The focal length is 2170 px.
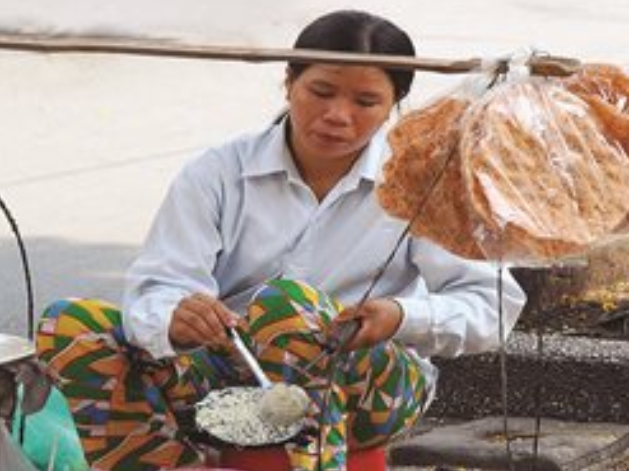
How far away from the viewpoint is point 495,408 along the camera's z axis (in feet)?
17.3

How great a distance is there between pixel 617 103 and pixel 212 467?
106 cm

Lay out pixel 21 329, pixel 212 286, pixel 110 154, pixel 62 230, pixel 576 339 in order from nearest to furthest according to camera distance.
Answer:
pixel 212 286 → pixel 576 339 → pixel 21 329 → pixel 62 230 → pixel 110 154

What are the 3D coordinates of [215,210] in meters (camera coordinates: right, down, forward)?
(-0.19, -0.05, 4.22)

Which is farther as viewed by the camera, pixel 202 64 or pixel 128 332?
pixel 202 64

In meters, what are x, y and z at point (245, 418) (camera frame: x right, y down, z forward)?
(-0.12, 0.32, 3.79)

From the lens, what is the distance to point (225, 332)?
3.89 meters

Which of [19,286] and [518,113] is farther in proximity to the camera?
[19,286]

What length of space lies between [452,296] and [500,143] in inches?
24.3

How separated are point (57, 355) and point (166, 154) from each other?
18.0 ft

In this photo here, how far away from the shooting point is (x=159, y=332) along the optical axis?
3960mm

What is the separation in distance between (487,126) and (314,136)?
2.11 ft

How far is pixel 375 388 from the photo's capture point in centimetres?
406

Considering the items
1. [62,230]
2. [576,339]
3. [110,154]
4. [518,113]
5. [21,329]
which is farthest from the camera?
[110,154]

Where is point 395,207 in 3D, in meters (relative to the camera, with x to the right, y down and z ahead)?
(0.14, -0.05, 3.66)

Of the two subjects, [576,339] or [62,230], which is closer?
[576,339]

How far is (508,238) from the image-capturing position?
3.44 m

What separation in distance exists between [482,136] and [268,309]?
0.64 metres

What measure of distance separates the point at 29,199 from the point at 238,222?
4.54 meters

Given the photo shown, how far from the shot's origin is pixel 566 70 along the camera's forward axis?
3.58 meters

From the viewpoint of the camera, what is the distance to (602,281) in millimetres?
6158

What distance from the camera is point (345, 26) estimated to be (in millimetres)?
4012

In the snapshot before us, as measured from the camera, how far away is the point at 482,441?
4980 mm
